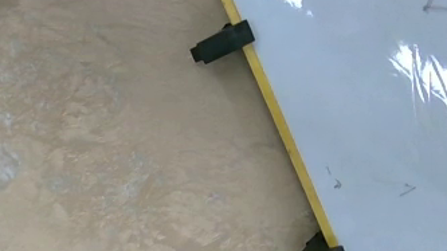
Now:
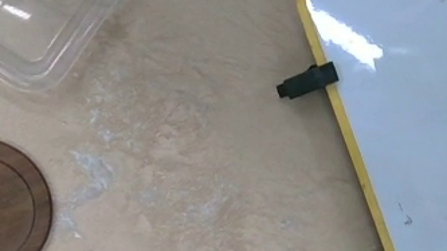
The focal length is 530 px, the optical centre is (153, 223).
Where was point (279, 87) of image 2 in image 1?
[193, 51]
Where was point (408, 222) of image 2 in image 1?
[338, 185]
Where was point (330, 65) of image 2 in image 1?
[245, 23]
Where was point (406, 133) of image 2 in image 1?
[329, 93]
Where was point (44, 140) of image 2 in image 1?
out of view
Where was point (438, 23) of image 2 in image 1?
out of view
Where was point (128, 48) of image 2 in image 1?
[20, 18]
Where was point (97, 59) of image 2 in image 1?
out of view
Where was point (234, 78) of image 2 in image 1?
[143, 43]
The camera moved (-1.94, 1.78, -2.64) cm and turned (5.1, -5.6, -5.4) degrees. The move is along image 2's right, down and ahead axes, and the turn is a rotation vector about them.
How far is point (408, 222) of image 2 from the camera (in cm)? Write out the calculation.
Same point in image 1: (338, 185)
Lens distortion: small
With the camera's turn undone = (338, 185) rotated by (-5.1, 5.6, 5.4) degrees = (399, 252)
Disparity in y = 252 - 222 = 30 px
Pixels from centre = 252 - 223 = 29 px
Depth = (focal length × move down - pixels from centre × move ahead) / disparity = (530 × 1.78 - 29 × (-2.64)) / 30 = (943.4 - (-76.56)) / 30 = 1019.96 / 30 = 34.0 cm
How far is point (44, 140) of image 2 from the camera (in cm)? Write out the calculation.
Same point in image 1: out of view, so can't triangulate
Depth by eye ≈ 33.5 cm
